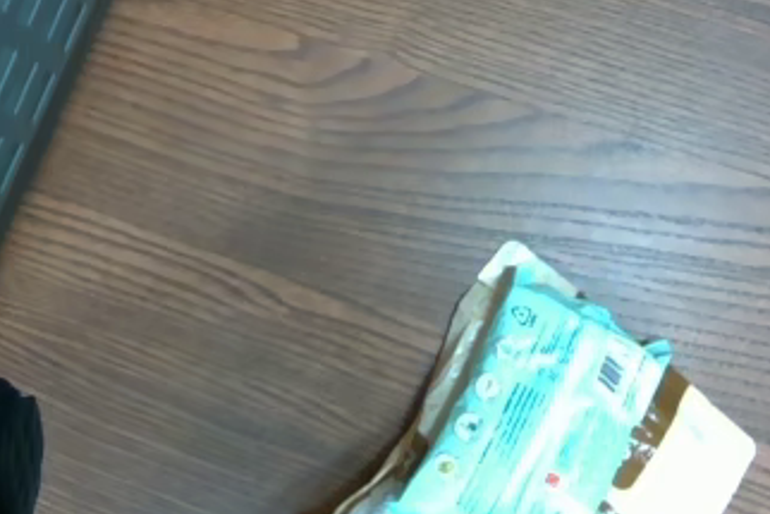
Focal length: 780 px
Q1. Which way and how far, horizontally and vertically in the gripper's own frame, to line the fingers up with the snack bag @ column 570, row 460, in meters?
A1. 0.073 meters to the right / 0.195 meters down.

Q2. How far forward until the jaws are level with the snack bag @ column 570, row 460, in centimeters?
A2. About 17.1 centimeters.

